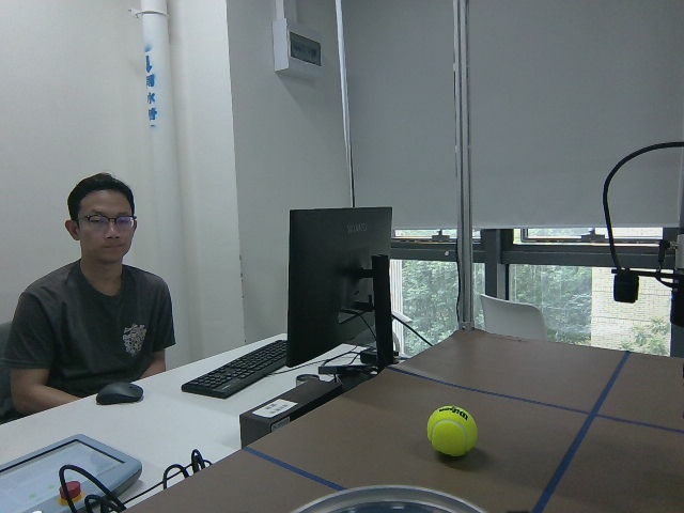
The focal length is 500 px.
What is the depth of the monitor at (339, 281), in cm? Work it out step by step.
Actual span ≈ 31.3 cm
Edges: (339, 208), (339, 343)
Apparent span = 343 - 208 = 135 px
Distance from the camera = focal length × actual span / apparent span = 500 × 31.3 / 135 = 115.9 cm
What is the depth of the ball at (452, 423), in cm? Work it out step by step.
Actual span ≈ 6.5 cm
Edges: (452, 405), (452, 455)
Apparent span = 455 - 405 = 50 px
Distance from the camera = focal length × actual span / apparent span = 500 × 6.5 / 50 = 65.0 cm
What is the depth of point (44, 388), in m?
1.327
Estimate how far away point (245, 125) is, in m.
2.220
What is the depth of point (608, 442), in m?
0.708
